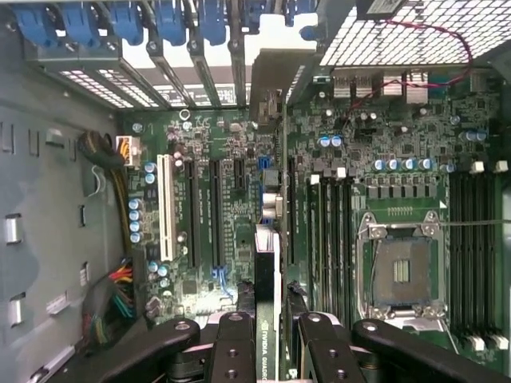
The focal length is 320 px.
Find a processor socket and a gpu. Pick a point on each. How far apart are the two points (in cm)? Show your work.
Processor socket: pixel (402, 271), depth ≈ 26.9 cm
Gpu: pixel (267, 271), depth ≈ 13.2 cm
Gap across the image ≈ 12.6 cm
Depth gap = 26.9 − 13.2 = 13.7 cm
Total distance = √(gap across the image² + depth gap²) = √(12.6² + 13.7²) = 18.6 cm
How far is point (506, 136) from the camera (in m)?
0.263
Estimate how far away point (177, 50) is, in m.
0.157
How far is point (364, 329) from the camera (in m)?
0.098
